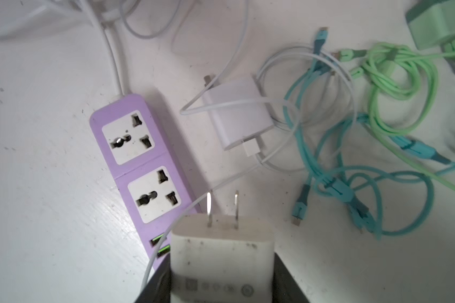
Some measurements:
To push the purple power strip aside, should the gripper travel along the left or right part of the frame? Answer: left
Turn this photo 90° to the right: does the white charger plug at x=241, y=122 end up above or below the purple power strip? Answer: below
